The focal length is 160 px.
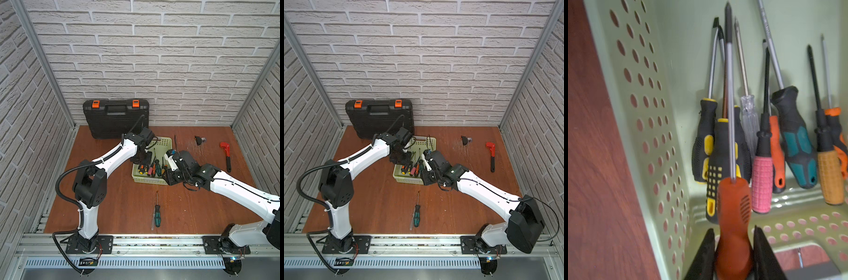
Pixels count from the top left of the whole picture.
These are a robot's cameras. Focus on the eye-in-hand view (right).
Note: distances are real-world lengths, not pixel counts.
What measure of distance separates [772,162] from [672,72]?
0.466ft

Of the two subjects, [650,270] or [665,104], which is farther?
[650,270]

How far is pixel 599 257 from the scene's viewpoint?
0.756 feet

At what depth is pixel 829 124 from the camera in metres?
0.152

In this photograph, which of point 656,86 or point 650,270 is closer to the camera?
point 656,86

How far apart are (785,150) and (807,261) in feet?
0.579

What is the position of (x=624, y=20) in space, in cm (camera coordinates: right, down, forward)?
(-5.8, -8.1, 12.7)

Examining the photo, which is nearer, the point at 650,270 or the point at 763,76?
the point at 763,76

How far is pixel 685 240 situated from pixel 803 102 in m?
0.200

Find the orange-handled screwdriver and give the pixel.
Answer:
(734, 204)

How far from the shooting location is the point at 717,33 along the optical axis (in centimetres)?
16.4

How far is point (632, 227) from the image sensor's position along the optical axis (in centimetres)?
21.9

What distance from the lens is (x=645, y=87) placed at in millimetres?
144

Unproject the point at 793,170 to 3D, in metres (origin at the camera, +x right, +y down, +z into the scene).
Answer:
(0.097, 0.032, 0.162)

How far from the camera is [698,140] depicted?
0.564 ft

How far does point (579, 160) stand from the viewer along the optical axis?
20.7 centimetres

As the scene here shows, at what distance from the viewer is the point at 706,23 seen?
0.166 meters

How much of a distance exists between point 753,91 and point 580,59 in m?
0.179
